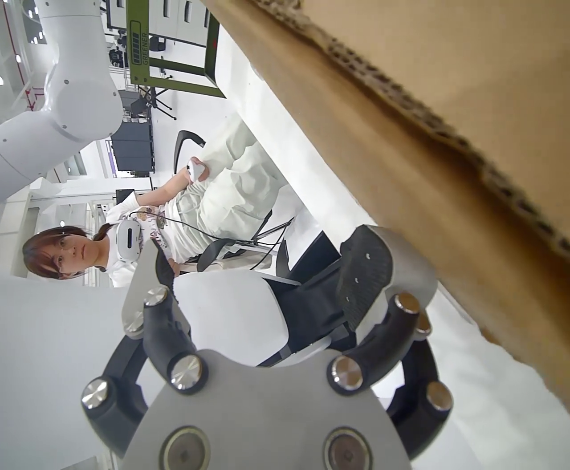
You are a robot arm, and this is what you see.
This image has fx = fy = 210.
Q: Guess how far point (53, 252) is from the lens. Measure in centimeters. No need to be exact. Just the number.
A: 71
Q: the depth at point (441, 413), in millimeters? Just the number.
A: 56
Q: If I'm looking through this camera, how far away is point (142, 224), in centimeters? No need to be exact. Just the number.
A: 86
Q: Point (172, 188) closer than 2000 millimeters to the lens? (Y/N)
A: Y
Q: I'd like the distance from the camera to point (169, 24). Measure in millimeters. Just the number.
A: 1304
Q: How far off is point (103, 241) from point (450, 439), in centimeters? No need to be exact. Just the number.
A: 111
